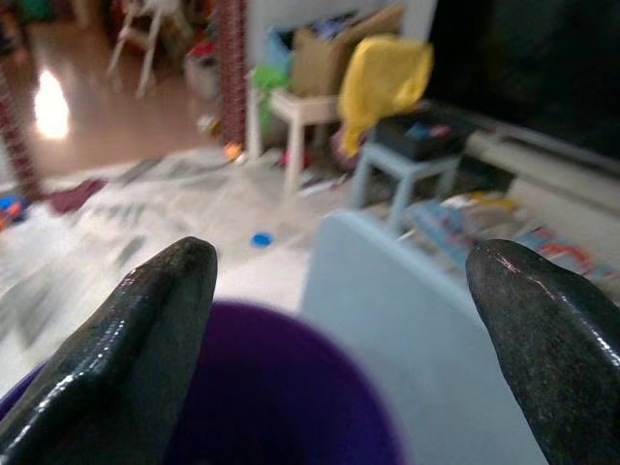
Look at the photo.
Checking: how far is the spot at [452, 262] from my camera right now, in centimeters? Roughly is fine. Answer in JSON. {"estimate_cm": 82}
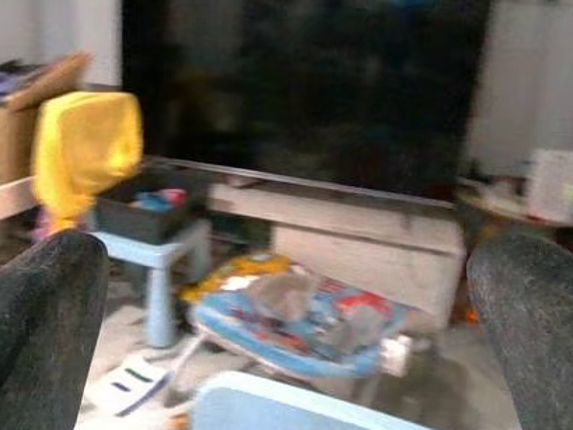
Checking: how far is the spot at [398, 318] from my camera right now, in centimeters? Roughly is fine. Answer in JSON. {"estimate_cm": 140}
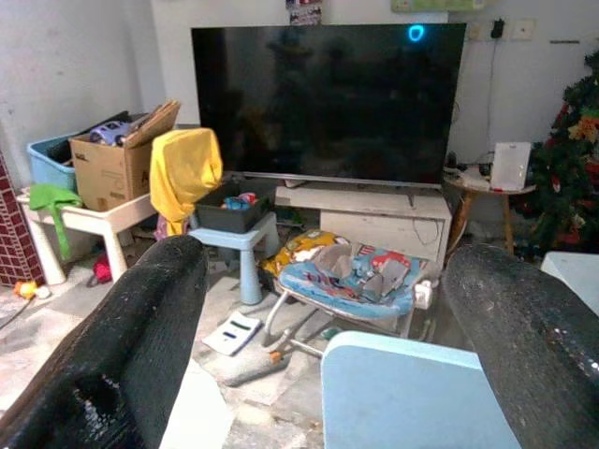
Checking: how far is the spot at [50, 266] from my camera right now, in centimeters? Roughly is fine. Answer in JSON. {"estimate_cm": 159}
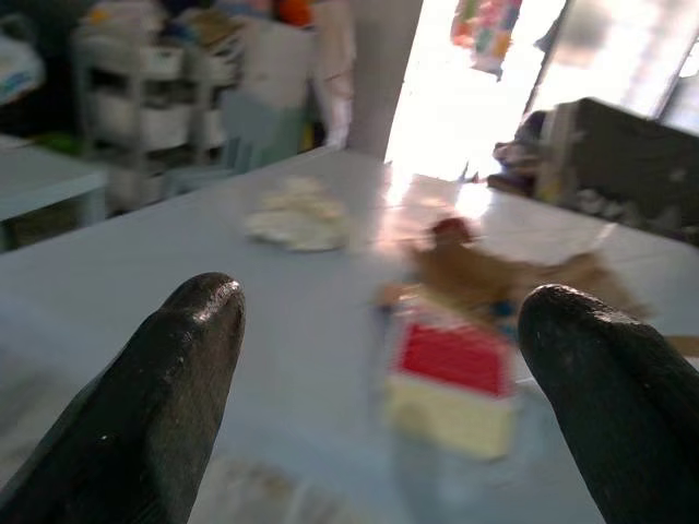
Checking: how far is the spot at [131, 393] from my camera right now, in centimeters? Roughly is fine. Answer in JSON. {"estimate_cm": 6}
